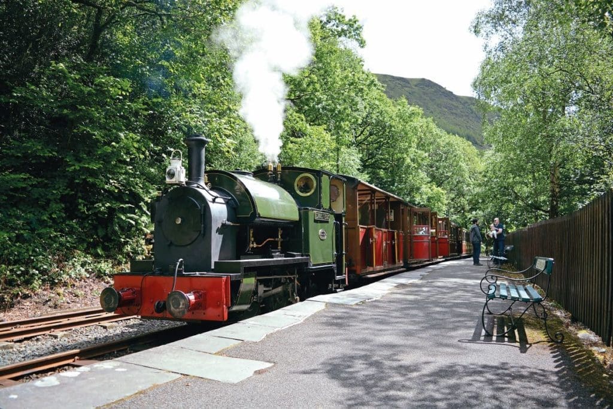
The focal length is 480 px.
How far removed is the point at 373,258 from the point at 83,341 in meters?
7.46

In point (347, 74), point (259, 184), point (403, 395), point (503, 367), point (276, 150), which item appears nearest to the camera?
point (403, 395)

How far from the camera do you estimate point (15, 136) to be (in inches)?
429

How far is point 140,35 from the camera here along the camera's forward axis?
13711 mm

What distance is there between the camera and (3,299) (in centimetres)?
885

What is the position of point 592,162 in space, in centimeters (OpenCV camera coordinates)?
(1286, -188, 2147)

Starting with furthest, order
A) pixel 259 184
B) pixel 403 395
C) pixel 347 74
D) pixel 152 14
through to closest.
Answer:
pixel 347 74 → pixel 152 14 → pixel 259 184 → pixel 403 395

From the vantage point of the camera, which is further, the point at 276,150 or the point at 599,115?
the point at 599,115

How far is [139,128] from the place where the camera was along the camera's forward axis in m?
12.7

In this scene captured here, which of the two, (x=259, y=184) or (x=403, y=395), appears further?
(x=259, y=184)

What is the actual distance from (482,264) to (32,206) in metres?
15.3

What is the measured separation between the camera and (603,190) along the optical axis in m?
19.8

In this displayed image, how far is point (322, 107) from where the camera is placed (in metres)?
23.2

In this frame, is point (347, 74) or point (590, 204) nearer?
point (590, 204)

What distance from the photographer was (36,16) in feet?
38.3

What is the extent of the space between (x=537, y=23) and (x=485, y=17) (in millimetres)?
4695

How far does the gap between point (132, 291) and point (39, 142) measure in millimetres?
5941

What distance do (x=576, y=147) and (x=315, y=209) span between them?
1089 cm

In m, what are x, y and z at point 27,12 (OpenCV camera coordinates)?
(-6.72, -4.64, 11.53)

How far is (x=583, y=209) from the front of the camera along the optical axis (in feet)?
20.9

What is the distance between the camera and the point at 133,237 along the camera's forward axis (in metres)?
12.8

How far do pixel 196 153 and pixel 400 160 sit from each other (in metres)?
24.4

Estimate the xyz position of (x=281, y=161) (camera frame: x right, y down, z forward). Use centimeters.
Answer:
(-94, -160, 1772)
